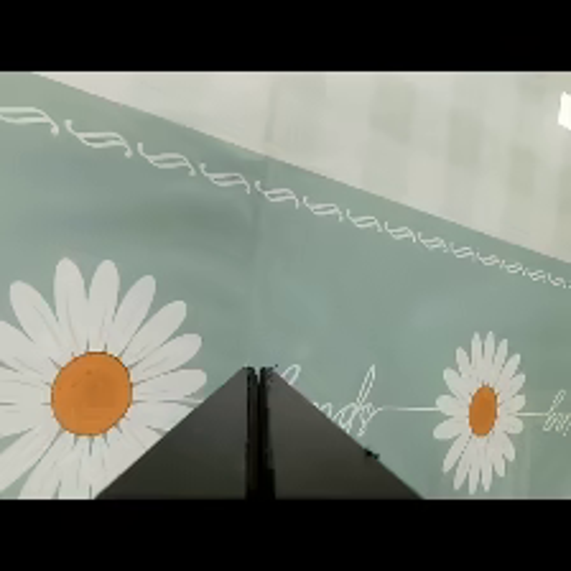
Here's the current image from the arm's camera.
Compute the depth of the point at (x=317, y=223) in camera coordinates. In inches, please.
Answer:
I'd estimate 14.1 inches.
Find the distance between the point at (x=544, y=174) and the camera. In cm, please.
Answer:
Close to 50.7 centimeters.
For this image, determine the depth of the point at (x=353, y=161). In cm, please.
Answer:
The camera is 37.4 centimeters from the point at (x=353, y=161).
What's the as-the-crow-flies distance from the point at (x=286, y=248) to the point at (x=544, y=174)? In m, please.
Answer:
About 0.281 meters, straight-line.
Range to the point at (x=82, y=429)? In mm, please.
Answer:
Somewhere near 276 millimeters.
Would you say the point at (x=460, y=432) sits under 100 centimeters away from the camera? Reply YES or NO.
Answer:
YES
